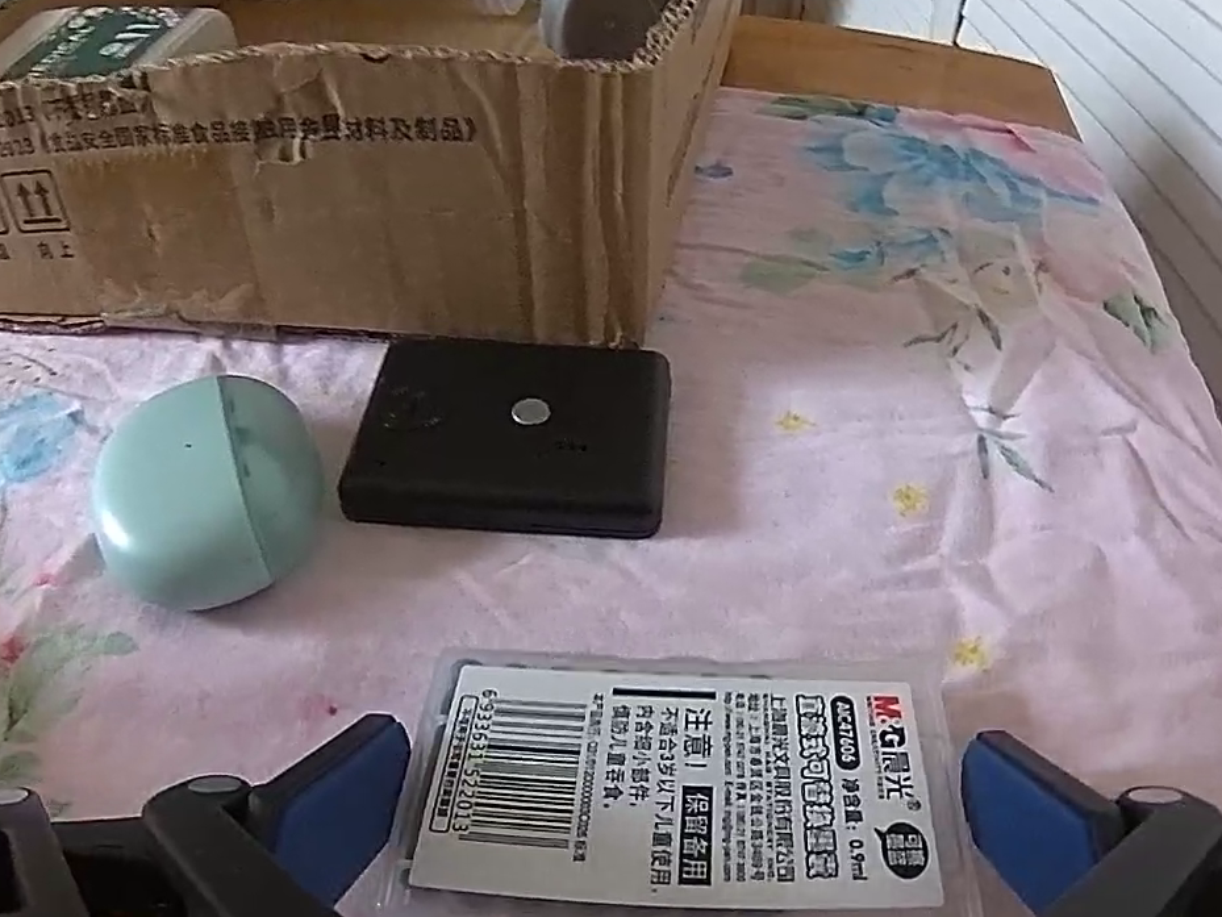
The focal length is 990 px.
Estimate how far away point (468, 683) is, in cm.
14.3
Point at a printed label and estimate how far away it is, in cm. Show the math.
Location: (572, 786)
Endpoints: (431, 778), (929, 802)
Span in pixels = √((929 - 431)² + (802 - 778)²) = 499 px
Actual span ≈ 6.9 cm
Depth = focal length · actual span / span in pixels = 990 · 6.9 / 499 = 13.7 cm
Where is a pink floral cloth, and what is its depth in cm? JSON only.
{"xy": [945, 429], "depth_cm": 22.1}
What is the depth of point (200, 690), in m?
0.167
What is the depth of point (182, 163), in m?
0.196
